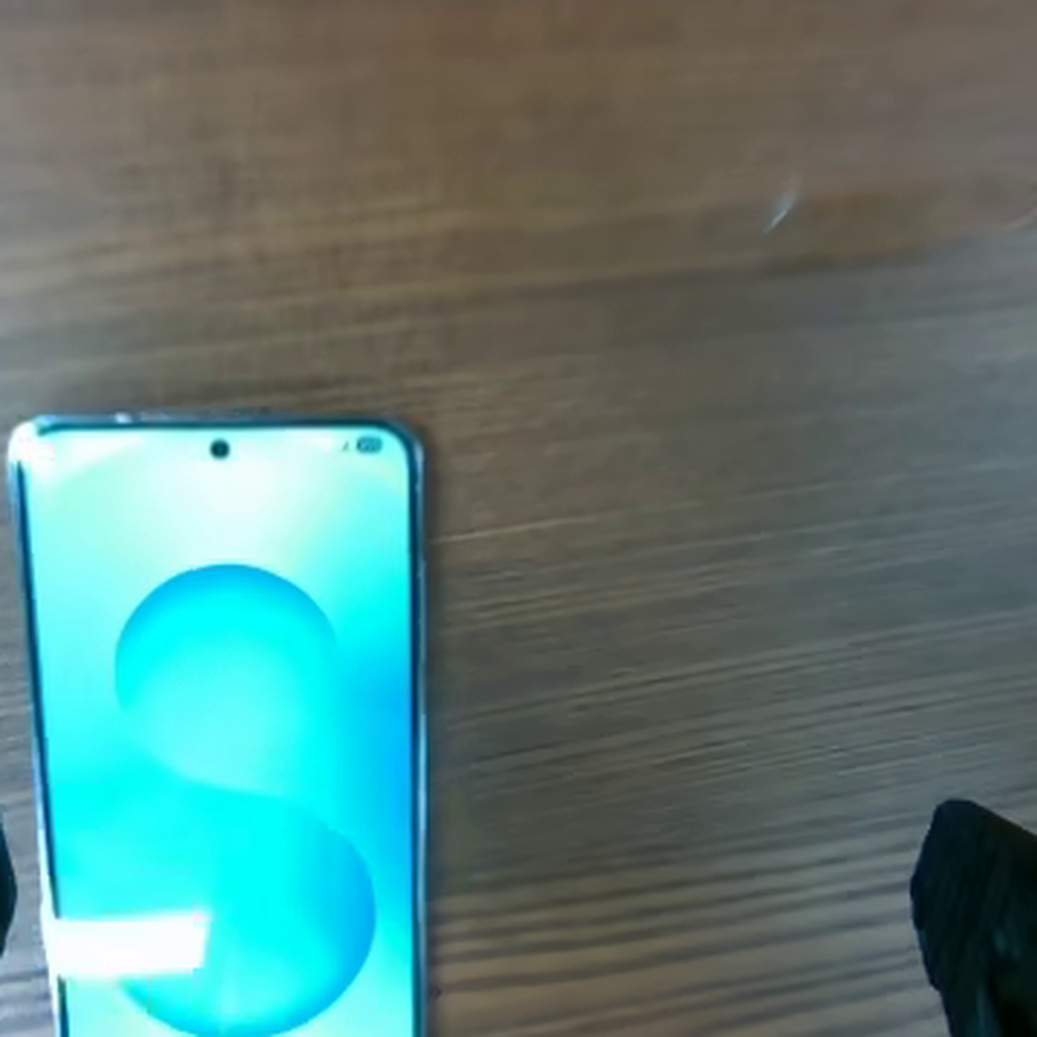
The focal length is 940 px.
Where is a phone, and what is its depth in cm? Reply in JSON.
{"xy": [223, 534], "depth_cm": 16.5}
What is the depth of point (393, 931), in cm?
18.4
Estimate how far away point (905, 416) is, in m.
0.19
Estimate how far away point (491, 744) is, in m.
0.19
